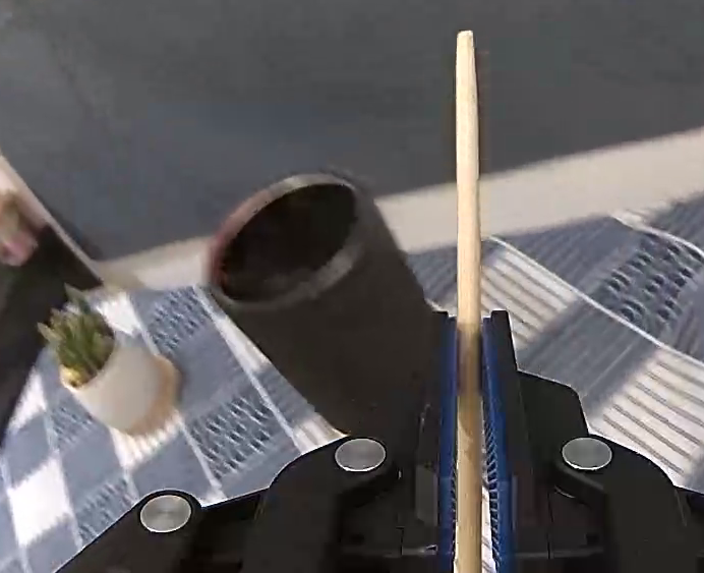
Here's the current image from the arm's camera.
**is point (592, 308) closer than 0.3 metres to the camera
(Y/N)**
N

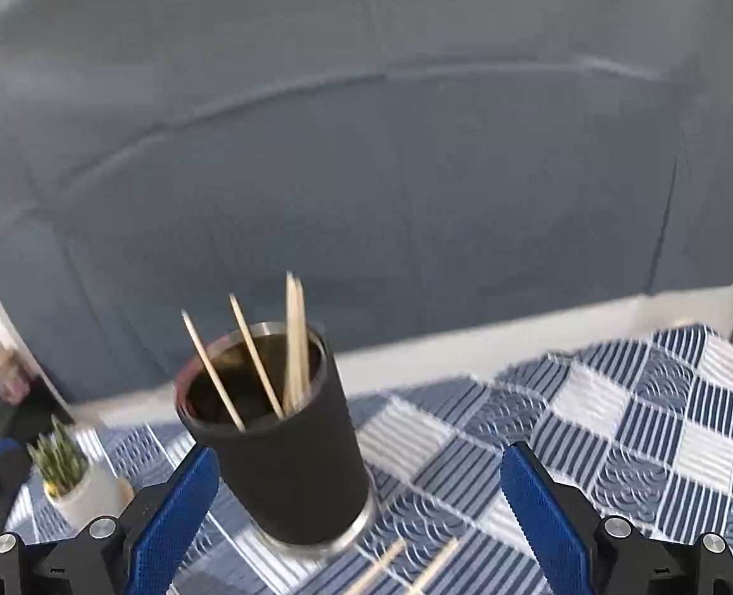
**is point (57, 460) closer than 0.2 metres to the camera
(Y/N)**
N

